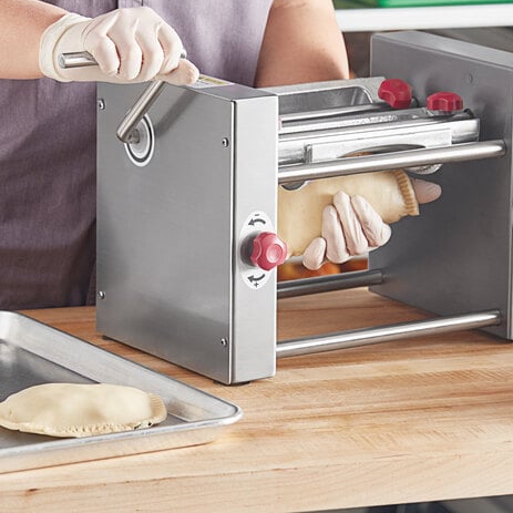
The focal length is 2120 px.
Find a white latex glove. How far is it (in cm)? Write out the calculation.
Location: (116, 48)
Edges: (40, 42), (195, 67)
Apparent span = √((195 − 40)² + (67 − 42)²) = 157 px
Physical span ≈ 16.5 cm
Depth = focal length × physical span ÷ apparent span = 2120 × 16.5 ÷ 157 = 222.8 cm
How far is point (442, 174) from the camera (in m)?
2.56
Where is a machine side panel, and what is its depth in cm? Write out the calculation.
Location: (479, 190)
Edges: (470, 45), (492, 331)
Apparent span = √((492 − 470)² + (331 − 45)²) = 287 px
Physical span ≈ 34.0 cm
Depth = focal length × physical span ÷ apparent span = 2120 × 34.0 ÷ 287 = 251.1 cm
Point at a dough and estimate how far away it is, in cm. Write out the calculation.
Location: (322, 193)
Edges: (277, 219), (412, 185)
Apparent span = √((412 − 277)² + (219 − 185)²) = 139 px
Physical span ≈ 15.9 cm
Depth = focal length × physical span ÷ apparent span = 2120 × 15.9 ÷ 139 = 242.5 cm
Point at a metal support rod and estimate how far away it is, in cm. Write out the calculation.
Location: (386, 332)
Edges: (277, 350), (499, 315)
Apparent span = √((499 − 277)² + (350 − 315)²) = 225 px
Physical span ≈ 25.6 cm
Depth = focal length × physical span ÷ apparent span = 2120 × 25.6 ÷ 225 = 241.2 cm
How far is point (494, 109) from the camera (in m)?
2.47
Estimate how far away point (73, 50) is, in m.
2.25
